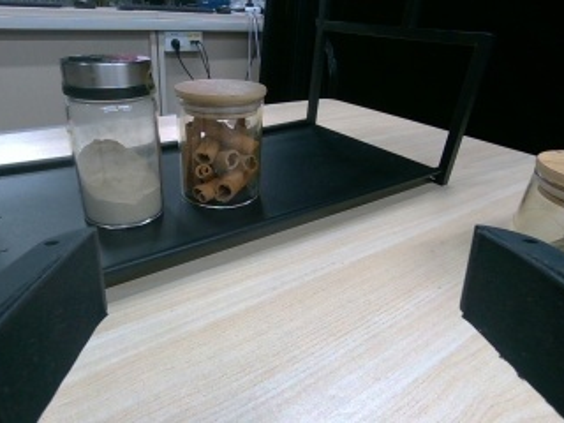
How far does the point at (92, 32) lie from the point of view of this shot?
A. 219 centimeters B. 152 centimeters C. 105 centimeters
B
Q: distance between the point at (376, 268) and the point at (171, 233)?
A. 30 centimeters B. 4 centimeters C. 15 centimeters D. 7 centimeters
C
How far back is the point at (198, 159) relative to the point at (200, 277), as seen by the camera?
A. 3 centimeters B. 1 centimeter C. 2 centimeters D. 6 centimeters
D
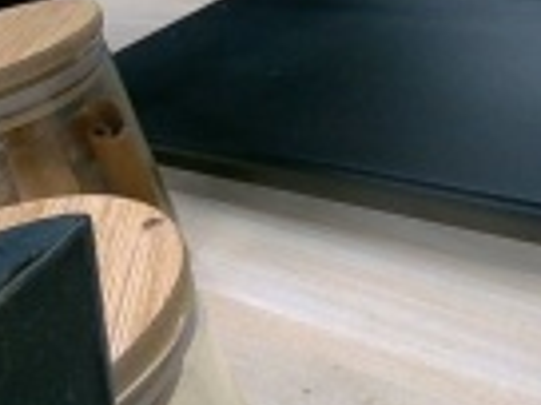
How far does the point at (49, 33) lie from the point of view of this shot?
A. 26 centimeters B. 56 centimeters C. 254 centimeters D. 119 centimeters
A
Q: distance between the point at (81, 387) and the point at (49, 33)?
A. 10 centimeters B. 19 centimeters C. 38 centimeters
B
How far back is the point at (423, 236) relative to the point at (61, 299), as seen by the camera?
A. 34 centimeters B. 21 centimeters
B
